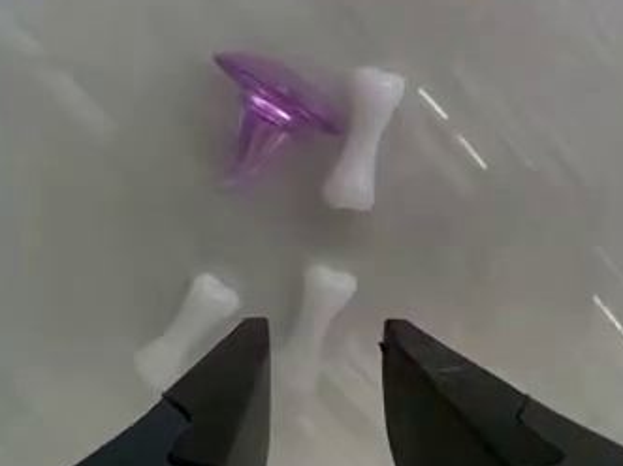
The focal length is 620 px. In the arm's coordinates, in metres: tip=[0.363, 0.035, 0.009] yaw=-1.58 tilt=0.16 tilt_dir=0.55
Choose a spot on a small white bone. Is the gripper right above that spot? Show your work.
Small white bone: at (379, 85)
Where the gripper would land: (339, 332)
Offset right in the image ≈ 0.007 m
Offset up in the image ≈ 0.046 m
Image right, in the arm's axes = (cos(yaw), sin(yaw)) = (cos(-1.58), sin(-1.58)) = (-0.009, -1.000)
Image up, in the arm's axes = (-sin(yaw), cos(yaw)) = (1.000, -0.009)
Move = offset right · image right + offset up · image up = 0.007 · (-0.009, -1.000) + 0.046 · (1.000, -0.009) = (0.046, -0.007) m
Goal = tip + move = (0.363, 0.035) + (0.046, -0.007) = (0.409, 0.028) m
Distance to move = √(0.046² + (-0.007)²) = 0.047 m
Lined up (within 0.02 m)? 0.047 ≥ 0.02, so no
